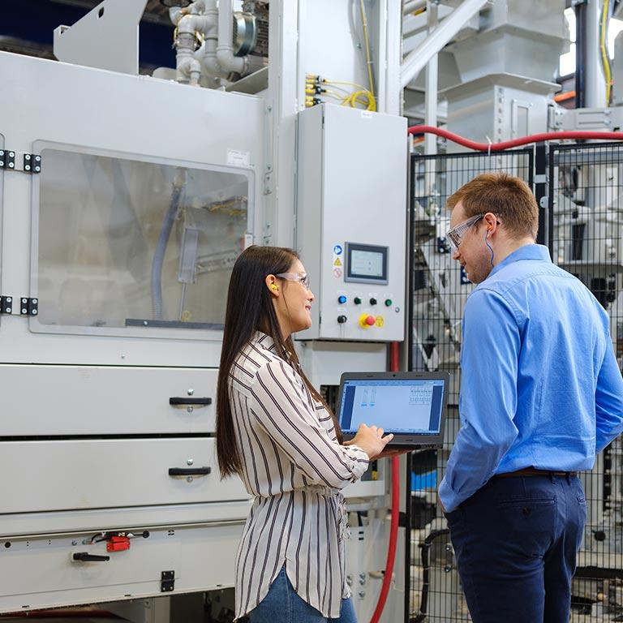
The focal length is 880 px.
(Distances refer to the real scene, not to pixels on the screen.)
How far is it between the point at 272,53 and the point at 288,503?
1970 mm

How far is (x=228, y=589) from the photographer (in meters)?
3.40

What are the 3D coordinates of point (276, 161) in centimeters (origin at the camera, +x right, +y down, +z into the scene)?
(-13, -56, 330)

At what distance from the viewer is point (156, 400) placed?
3008 mm

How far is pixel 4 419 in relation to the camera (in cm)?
276

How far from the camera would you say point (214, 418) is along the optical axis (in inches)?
123

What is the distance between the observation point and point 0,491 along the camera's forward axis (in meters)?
2.74

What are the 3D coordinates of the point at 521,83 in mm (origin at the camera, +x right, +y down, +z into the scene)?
(982, -1070, 4129)

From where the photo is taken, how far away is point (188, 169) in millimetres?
3209

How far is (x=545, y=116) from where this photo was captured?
4.18 meters

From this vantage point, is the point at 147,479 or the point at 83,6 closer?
the point at 147,479

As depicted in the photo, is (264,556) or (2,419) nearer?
(264,556)

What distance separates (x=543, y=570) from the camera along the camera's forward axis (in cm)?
192

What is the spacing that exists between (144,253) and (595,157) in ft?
5.98

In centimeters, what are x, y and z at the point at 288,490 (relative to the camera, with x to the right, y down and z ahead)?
(-5, 38, 188)

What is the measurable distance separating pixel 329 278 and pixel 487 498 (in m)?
1.42

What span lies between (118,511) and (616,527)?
195 cm

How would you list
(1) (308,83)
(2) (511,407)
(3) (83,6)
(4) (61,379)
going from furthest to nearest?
1. (3) (83,6)
2. (1) (308,83)
3. (4) (61,379)
4. (2) (511,407)

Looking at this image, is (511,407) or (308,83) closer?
(511,407)

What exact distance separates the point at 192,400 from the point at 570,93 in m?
5.33

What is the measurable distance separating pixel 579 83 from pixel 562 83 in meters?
3.64

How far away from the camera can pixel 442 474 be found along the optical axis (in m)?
3.55

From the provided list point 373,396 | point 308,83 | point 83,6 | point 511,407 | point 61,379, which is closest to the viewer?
point 511,407
